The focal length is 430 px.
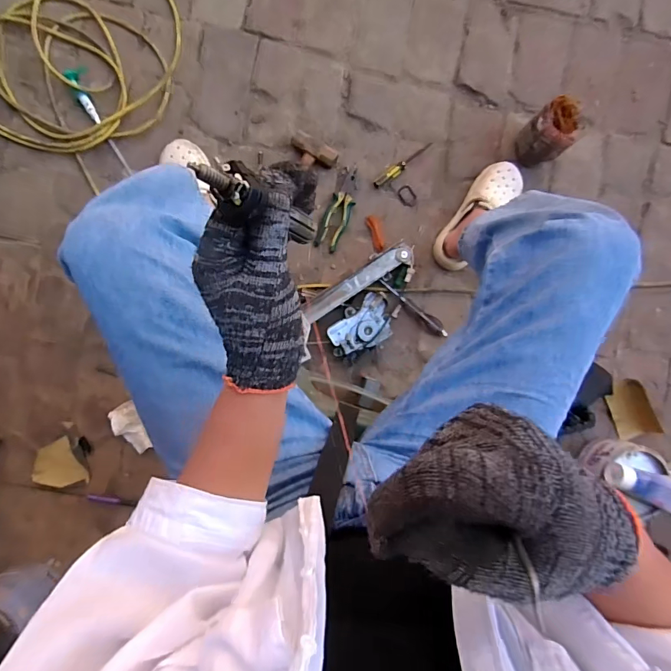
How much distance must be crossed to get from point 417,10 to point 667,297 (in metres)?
0.823

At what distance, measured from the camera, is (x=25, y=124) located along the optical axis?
883mm

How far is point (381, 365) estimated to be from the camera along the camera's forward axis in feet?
3.047

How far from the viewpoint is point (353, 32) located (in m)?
0.932

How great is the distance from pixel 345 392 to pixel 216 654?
0.694 metres

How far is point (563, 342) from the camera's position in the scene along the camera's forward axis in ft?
1.519

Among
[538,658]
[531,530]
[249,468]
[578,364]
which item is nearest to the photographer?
[531,530]

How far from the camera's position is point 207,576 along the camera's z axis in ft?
0.982

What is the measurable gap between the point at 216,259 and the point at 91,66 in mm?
903

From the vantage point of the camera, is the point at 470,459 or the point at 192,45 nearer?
the point at 470,459

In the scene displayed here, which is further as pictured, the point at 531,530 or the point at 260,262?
the point at 260,262

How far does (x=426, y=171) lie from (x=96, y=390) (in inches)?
33.26

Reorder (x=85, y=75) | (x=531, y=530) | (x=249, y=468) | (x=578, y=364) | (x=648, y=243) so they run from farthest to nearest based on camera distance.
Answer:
(x=648, y=243)
(x=85, y=75)
(x=578, y=364)
(x=249, y=468)
(x=531, y=530)

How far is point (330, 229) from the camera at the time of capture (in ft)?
3.024

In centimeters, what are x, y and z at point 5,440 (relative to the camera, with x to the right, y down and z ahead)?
(-68.8, 22.0, 89.2)

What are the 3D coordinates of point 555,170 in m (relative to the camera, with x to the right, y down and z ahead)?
(0.488, -0.367, 0.950)

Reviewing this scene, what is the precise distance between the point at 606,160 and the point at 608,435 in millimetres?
618

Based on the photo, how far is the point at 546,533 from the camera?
0.546 feet

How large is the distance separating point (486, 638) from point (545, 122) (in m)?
0.890

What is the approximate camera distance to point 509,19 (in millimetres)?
950

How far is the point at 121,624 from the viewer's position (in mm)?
264

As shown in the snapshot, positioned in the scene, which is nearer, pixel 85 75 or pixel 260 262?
pixel 260 262

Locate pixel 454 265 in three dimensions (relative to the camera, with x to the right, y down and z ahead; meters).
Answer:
(0.250, -0.147, 0.899)
